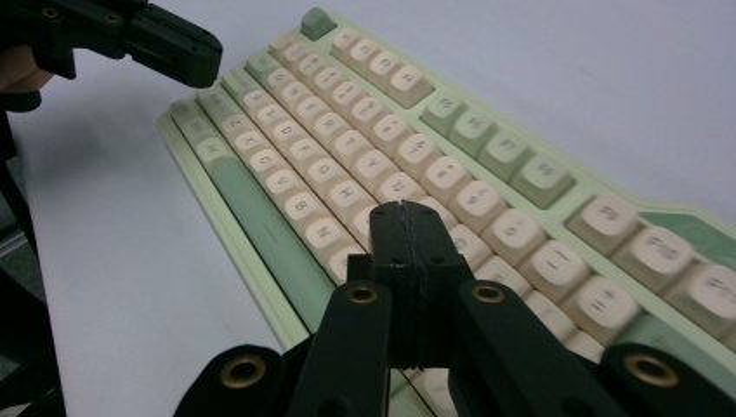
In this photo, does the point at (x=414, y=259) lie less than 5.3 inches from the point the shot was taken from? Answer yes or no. yes
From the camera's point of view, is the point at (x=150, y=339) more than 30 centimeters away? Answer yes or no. no
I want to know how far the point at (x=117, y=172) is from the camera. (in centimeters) 25.0
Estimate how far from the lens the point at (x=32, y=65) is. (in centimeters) 20.7
